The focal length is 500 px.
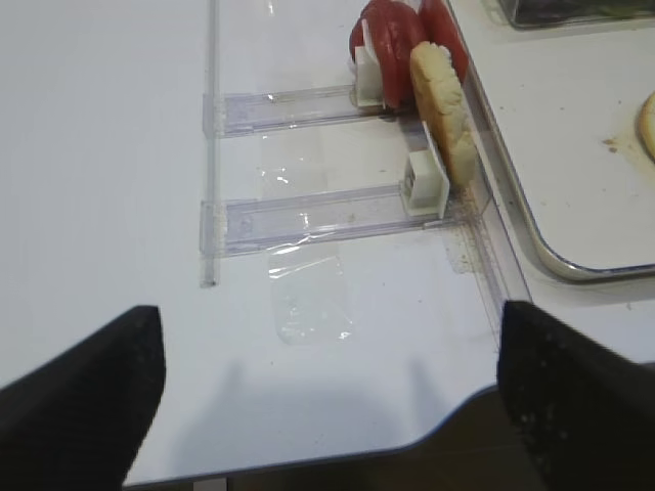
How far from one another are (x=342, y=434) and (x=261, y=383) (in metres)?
0.051

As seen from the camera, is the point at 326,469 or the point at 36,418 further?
the point at 326,469

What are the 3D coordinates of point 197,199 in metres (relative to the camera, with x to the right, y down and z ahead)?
(-0.089, -0.015, 0.340)

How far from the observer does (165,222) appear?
0.331 metres

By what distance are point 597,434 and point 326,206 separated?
0.853 ft

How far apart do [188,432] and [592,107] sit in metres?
0.341

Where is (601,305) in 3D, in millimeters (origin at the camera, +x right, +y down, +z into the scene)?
(156, 47, 288)

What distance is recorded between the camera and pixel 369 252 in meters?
0.313

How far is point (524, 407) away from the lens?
10.7 cm

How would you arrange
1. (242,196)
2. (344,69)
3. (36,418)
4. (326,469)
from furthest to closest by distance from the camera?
(344,69)
(242,196)
(326,469)
(36,418)

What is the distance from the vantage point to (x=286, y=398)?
0.267m

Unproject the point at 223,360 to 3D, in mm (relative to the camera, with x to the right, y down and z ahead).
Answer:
(-58, 77, 280)

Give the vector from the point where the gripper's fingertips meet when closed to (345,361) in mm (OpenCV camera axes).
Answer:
(8, 49, 155)

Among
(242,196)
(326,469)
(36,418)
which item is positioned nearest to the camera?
(36,418)

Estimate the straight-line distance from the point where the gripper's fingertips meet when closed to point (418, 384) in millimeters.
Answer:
165

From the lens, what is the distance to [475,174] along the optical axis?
0.342 m

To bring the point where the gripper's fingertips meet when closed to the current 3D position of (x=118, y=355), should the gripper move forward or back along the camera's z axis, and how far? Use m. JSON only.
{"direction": "back", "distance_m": 0.024}

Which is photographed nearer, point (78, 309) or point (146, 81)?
point (78, 309)

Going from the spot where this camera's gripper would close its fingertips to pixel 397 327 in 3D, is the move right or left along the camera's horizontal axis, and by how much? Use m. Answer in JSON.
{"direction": "right", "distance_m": 0.038}

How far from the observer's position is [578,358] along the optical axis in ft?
0.290

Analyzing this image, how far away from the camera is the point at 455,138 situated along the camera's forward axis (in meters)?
0.274

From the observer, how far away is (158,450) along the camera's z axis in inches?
10.08

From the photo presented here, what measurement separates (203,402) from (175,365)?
0.027 meters

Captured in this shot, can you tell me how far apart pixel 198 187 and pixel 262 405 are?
0.507 ft

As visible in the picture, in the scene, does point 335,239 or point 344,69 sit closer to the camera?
point 335,239

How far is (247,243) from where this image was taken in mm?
320

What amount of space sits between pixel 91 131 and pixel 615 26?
423mm
